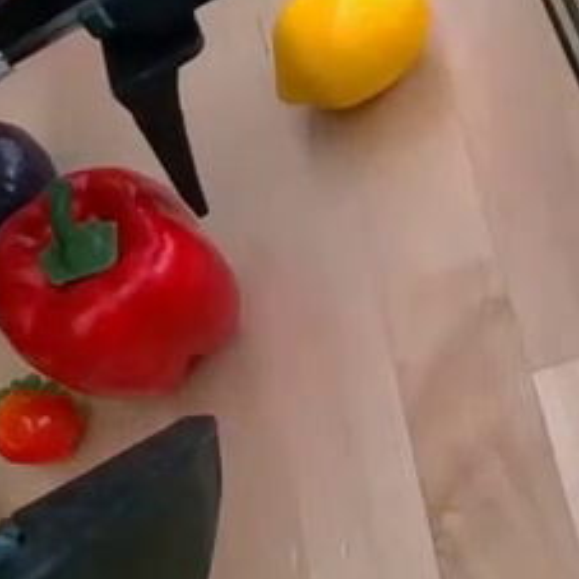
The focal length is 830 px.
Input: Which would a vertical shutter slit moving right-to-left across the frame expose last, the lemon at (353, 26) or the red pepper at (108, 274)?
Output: the red pepper
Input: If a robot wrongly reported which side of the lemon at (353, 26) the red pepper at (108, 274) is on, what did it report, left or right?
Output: right
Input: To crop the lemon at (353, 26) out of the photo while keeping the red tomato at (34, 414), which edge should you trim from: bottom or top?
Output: top
